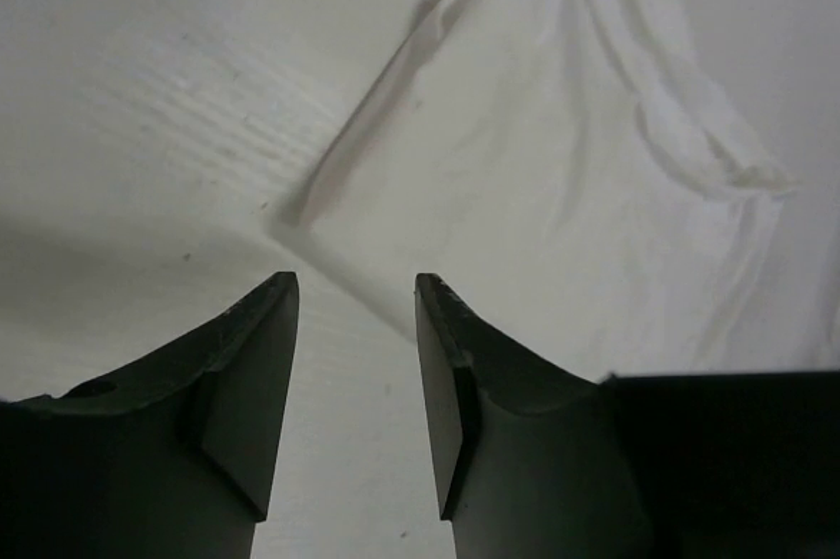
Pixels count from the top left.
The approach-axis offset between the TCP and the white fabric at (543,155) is one hundred three millimetres.
